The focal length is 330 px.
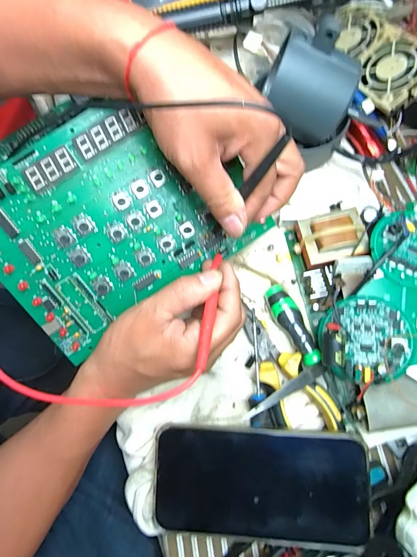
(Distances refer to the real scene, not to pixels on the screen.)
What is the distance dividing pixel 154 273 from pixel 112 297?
41 mm

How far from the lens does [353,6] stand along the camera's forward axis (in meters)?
0.357

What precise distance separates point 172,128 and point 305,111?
0.173m

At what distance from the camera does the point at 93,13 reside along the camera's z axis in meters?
0.189

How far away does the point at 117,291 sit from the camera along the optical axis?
0.939 ft

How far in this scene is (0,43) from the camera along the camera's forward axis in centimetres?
20.8

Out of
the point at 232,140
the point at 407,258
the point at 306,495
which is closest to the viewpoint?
the point at 232,140

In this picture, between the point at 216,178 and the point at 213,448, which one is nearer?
the point at 216,178

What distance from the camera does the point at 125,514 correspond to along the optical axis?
1.048ft

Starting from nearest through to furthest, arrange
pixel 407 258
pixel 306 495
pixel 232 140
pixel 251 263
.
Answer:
pixel 232 140 < pixel 306 495 < pixel 407 258 < pixel 251 263

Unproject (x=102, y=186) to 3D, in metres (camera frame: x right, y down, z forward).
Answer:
(-0.086, -0.074, 0.269)

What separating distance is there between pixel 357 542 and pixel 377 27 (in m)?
0.469

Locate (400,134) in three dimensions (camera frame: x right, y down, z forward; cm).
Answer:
(21.8, -16.4, 37.6)

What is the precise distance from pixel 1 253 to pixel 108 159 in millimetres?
112

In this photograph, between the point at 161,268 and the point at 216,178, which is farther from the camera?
the point at 161,268

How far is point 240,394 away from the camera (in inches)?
11.62

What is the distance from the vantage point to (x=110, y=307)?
28.7 centimetres

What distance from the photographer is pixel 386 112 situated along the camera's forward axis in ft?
1.081

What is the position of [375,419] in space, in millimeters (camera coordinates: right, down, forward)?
(134, 113, 265)

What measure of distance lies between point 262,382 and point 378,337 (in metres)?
0.102

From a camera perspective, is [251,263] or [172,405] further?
[251,263]

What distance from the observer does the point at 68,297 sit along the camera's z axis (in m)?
0.278

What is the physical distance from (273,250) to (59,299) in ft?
0.687
